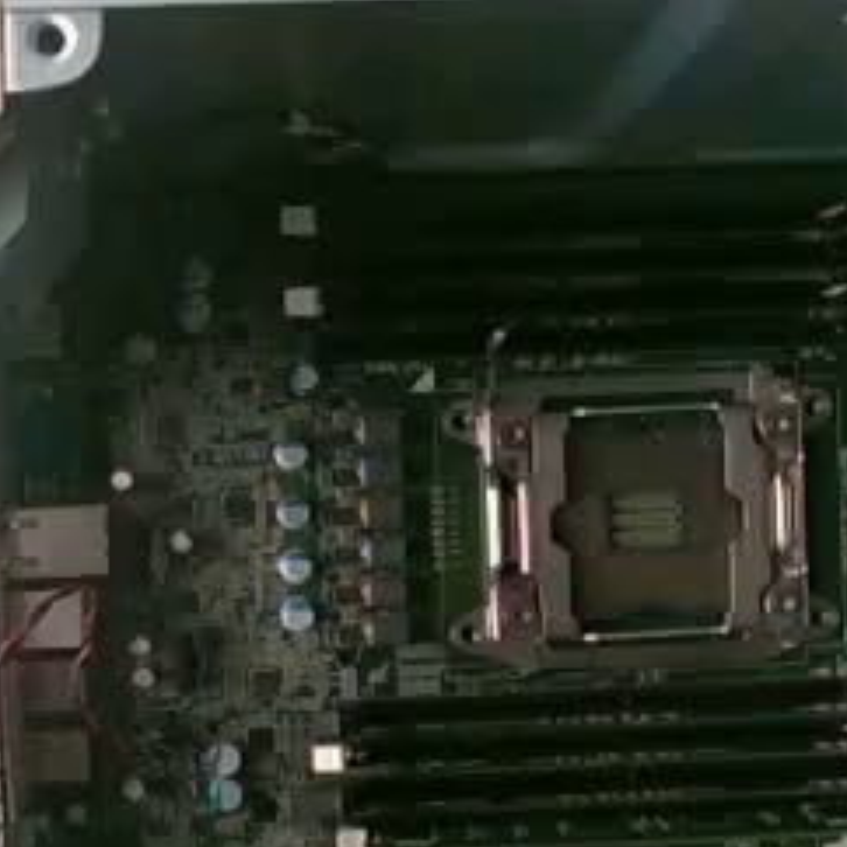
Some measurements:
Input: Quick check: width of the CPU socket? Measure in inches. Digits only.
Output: 3.3
